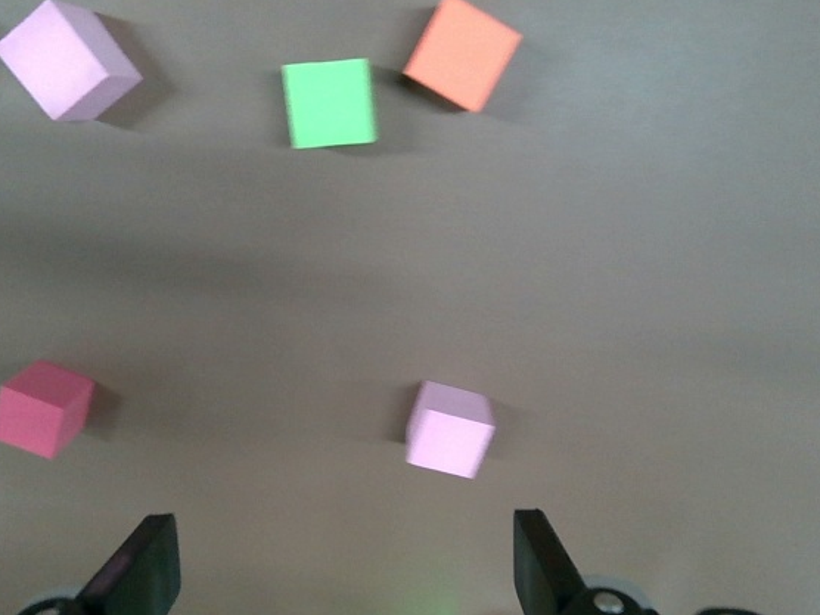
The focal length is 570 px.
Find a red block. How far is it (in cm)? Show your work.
Position in the image: (43, 407)
Edges: (26, 450), (56, 366)
Size in the image = √((56 − 26)² + (450 − 366)²) = 89 px
Actual size ≈ 8.3 cm
Depth = focal length × actual size / size in the image = 570 × 8.3 / 89 = 53.2 cm
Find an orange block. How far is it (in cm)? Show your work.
Position in the image: (460, 52)
Edges: (424, 31), (501, 75)
Size in the image = √((501 − 424)² + (75 − 31)²) = 89 px
Actual size ≈ 6.3 cm
Depth = focal length × actual size / size in the image = 570 × 6.3 / 89 = 40.3 cm
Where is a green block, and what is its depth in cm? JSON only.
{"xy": [329, 102], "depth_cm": 41.9}
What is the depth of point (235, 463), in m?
0.611
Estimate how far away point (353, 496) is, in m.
0.618
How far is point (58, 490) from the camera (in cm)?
63.6
